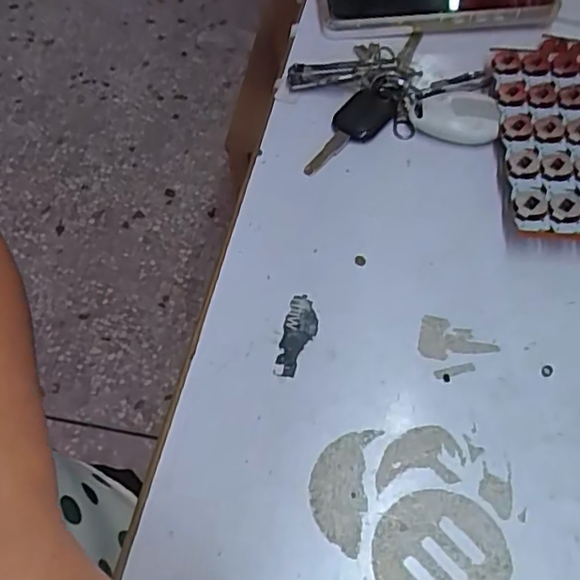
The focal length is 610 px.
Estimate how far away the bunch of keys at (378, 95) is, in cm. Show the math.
Opposite edges: (304, 167), (497, 132)
Actual size ≈ 12.3 cm
Size in pixels = √((497 - 304)² + (167 - 132)²) = 196 px
Distance = focal length × actual size / size in pixels = 610 × 12.3 / 196 = 38.3 cm
